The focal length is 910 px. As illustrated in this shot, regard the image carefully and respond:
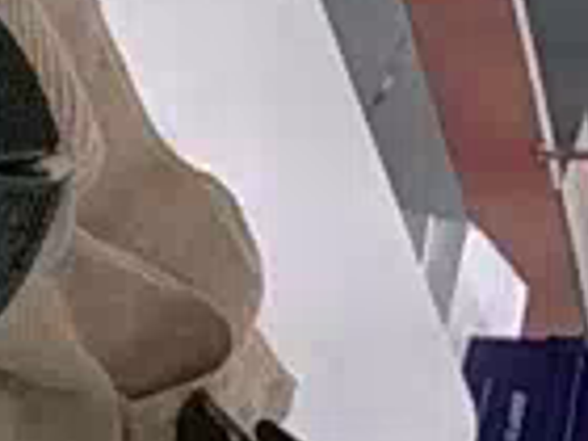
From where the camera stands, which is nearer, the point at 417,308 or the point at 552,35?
the point at 417,308

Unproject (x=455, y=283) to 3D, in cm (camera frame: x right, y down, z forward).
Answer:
(44.1, 16.8, 244.5)

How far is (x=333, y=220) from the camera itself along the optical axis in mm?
670

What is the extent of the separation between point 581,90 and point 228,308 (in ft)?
12.997

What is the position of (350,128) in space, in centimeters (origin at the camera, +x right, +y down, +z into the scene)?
(4.4, -7.0, 68.2)

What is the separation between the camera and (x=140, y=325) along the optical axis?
18.21 inches

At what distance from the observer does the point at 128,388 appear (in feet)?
1.528

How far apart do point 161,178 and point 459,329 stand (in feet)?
6.813

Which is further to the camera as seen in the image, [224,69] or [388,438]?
[388,438]

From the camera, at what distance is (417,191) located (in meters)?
2.697

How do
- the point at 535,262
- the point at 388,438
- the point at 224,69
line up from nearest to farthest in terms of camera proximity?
the point at 224,69, the point at 388,438, the point at 535,262

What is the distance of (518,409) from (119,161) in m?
2.026

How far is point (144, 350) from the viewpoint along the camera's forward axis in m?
0.468

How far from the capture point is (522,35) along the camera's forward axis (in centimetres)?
344.1

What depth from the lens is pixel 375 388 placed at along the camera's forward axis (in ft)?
2.430

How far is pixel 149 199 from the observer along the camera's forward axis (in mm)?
483

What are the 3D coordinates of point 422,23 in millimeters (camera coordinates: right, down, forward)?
(382, -584, 2641)

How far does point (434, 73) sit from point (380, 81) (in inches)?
14.61

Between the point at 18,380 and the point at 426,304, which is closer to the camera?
the point at 18,380

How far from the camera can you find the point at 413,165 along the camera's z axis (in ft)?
8.753

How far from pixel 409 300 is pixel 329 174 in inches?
6.89

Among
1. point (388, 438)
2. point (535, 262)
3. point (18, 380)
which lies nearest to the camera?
point (18, 380)

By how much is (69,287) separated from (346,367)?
31.2 cm
